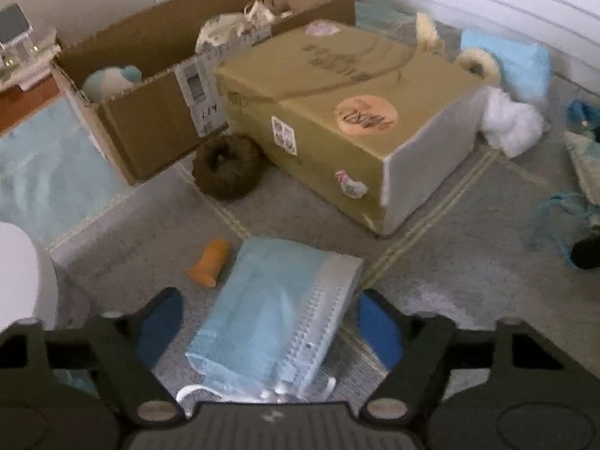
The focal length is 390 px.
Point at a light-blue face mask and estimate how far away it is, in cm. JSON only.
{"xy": [263, 341], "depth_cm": 14.1}
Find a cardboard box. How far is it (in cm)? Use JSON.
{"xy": [371, 121], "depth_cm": 17.1}
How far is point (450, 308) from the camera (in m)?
0.17
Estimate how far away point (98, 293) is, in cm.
20.5
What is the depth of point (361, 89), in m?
0.19
